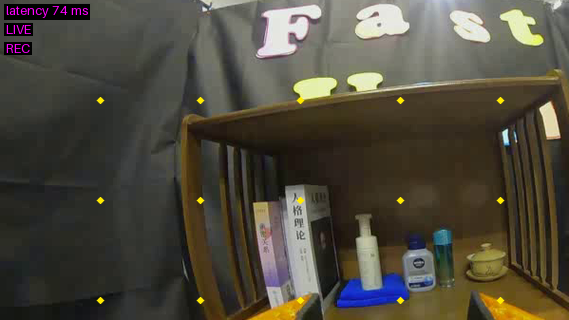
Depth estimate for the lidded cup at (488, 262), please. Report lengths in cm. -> about 46.6 centimetres
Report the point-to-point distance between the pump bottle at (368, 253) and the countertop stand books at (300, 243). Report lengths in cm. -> about 15.1 centimetres
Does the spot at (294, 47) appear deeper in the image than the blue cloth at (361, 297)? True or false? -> true
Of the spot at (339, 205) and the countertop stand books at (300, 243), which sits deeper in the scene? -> the spot at (339, 205)
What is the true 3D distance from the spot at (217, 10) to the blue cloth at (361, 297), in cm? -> about 160.1 centimetres
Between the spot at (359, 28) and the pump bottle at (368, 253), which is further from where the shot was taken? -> the spot at (359, 28)
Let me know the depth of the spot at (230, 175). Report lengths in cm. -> about 62.4 centimetres
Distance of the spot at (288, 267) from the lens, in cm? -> about 54.5 centimetres
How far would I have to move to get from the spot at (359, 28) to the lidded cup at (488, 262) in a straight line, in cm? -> about 118.7 centimetres
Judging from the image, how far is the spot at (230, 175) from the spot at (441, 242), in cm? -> about 44.0 centimetres
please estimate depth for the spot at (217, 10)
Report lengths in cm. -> about 145.2 centimetres
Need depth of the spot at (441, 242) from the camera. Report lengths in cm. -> about 51.3 centimetres
